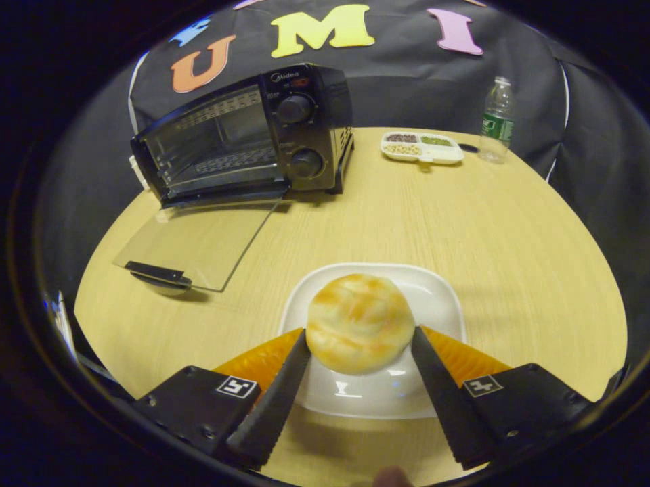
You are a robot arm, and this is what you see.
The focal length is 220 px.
[INFO] pixel (364, 162) distance from lens (millimetres): 343
[INFO] pixel (489, 159) depth (millimetres): 295
[INFO] pixel (495, 326) depth estimate (millimetres): 120
[INFO] sensor-to-pixel (502, 339) distance (millimetres): 109
[INFO] true distance pixel (222, 195) to pixel (421, 248) (millimetres): 288
